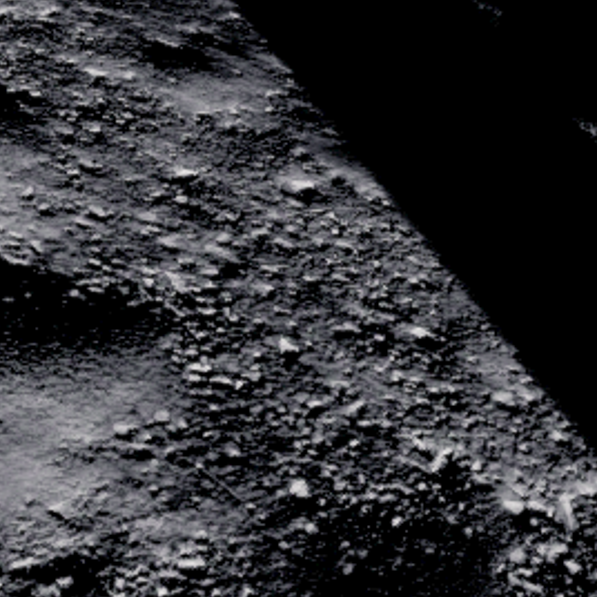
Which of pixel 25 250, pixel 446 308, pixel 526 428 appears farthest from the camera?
pixel 446 308

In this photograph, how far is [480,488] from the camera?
2285 mm

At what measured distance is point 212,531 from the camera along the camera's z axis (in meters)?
1.76

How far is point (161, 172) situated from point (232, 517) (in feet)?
4.68

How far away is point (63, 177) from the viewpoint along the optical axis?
245cm

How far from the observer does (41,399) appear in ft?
5.88

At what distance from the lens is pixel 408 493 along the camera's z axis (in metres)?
2.14

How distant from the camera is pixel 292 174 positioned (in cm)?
316

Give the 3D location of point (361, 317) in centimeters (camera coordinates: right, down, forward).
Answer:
(22, 6, 263)

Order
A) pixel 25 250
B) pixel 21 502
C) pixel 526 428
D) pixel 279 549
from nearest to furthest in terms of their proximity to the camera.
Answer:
pixel 21 502, pixel 279 549, pixel 25 250, pixel 526 428

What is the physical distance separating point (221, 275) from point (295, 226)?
0.53 metres

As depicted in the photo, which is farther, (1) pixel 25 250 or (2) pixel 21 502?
(1) pixel 25 250

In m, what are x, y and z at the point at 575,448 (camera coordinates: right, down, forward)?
(0.96, 0.51, 2.65)

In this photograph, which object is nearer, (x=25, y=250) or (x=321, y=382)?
(x=25, y=250)

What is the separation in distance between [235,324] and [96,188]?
72 cm

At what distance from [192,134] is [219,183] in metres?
0.34

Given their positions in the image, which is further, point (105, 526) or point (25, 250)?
point (25, 250)

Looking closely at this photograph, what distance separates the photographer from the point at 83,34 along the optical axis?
10.7 ft

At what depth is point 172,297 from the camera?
2261mm

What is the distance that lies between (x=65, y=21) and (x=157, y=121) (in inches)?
33.3

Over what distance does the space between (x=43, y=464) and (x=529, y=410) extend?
5.69 ft

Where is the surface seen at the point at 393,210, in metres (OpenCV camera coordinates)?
(0.43, -0.42, 3.33)

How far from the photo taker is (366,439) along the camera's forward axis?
2.21 metres
